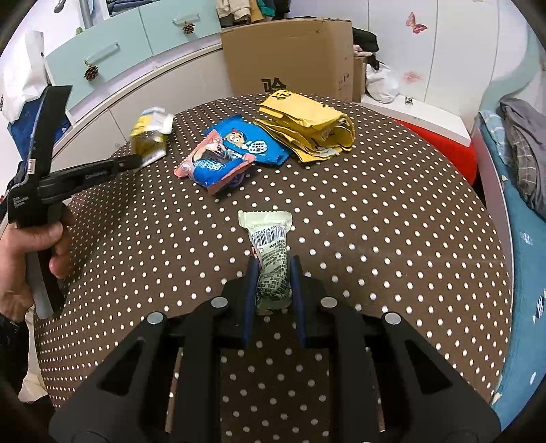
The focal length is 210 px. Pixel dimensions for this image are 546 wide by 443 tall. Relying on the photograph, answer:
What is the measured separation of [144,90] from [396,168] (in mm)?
724

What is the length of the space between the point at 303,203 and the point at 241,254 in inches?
2.39

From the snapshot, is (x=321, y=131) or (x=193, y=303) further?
(x=321, y=131)

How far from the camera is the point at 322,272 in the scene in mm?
125

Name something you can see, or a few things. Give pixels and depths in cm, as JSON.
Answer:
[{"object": "polka-dot worktop", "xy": [375, 238], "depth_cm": 13.3}, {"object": "white barcoded wrapper", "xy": [269, 252], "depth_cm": 11.9}]

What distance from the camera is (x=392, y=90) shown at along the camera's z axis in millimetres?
858

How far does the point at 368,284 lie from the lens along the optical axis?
4.52 inches

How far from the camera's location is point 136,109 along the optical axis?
516 millimetres

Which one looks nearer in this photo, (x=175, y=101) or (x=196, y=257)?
(x=196, y=257)

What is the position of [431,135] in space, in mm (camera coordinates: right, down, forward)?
(778, -370, 779)

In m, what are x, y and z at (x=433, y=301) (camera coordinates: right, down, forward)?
(0.103, 0.059, 0.097)

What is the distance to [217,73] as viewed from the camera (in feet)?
2.35

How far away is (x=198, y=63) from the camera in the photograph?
62.0 centimetres

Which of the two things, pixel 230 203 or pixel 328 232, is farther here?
pixel 230 203

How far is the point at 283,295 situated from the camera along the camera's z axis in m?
0.11

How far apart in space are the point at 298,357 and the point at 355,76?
110.8 cm

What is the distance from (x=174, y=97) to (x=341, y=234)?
29.67 inches

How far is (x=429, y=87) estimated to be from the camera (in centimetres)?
83.2
